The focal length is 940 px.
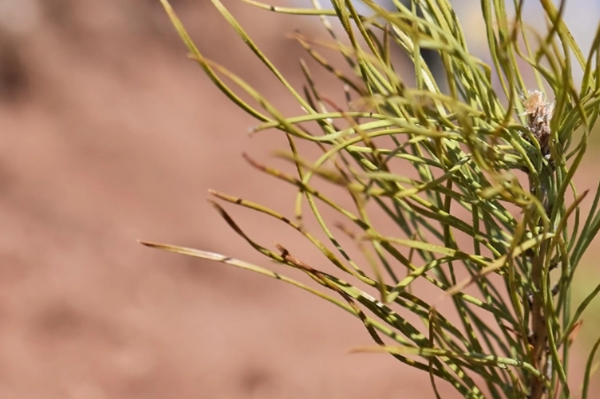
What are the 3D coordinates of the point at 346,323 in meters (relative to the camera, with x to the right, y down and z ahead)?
(0.25, 0.65, 4.88)

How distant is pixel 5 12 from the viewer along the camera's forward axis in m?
5.90

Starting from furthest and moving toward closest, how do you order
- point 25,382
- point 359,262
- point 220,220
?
point 220,220 → point 25,382 → point 359,262

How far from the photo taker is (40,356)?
12.1 feet

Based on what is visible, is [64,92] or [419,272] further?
[64,92]

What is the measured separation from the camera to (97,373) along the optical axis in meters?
3.69

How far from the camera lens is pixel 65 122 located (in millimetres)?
6101

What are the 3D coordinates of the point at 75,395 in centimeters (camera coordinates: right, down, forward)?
(-82, 72, 347)

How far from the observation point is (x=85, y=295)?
4.21 m

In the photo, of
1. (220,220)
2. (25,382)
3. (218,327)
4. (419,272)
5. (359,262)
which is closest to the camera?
(419,272)

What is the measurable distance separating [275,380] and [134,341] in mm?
631

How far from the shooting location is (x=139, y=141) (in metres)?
6.31

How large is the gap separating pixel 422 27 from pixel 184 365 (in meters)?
3.15

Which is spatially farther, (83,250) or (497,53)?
(83,250)

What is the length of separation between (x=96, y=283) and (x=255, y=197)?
2.14 meters

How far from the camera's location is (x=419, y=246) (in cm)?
85

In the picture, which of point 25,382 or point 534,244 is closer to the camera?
point 534,244

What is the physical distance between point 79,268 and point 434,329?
390 cm

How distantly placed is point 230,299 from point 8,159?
4.58 feet

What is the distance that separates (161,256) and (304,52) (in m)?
4.12

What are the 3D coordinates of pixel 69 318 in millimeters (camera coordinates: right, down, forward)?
(-964, 505, 3986)

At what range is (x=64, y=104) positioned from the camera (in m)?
6.15

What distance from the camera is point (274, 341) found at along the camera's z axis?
4.52 meters
